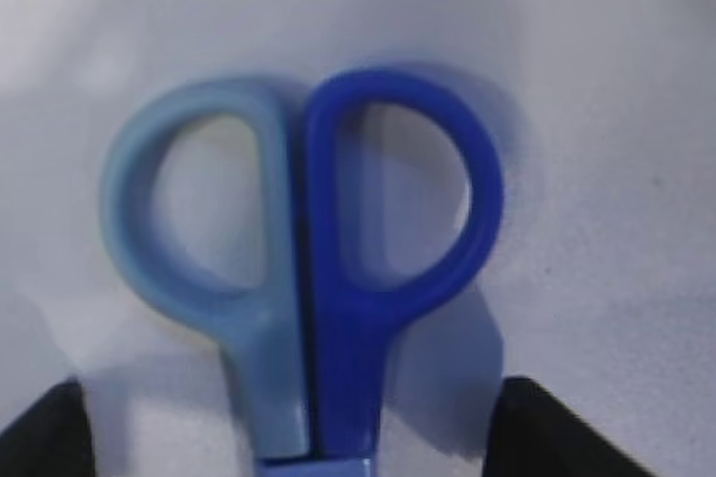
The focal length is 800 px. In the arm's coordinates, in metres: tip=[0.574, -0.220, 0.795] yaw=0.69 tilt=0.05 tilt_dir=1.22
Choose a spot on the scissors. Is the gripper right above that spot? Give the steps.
Scissors: pixel (303, 338)
Going straight down, the gripper lands at: (287, 403)
Offset right in the image ≈ 0.001 m
Offset up in the image ≈ 0.014 m
Image right, in the arm's axes = (cos(yaw), sin(yaw)) = (cos(0.69), sin(0.69)) = (0.771, 0.637)
Image up, in the arm's axes = (-sin(yaw), cos(yaw)) = (-0.637, 0.771)
Move = offset right · image right + offset up · image up = 0.001 · (0.771, 0.637) + 0.014 · (-0.637, 0.771) = (-0.008, 0.011) m
New position = tip + move = (0.574, -0.220) + (-0.008, 0.011) = (0.566, -0.209) m
Length of the move = √((-0.008)² + 0.011²) = 0.014 m
Lined up (within 0.02 m)? 0.014 < 0.02, so yes
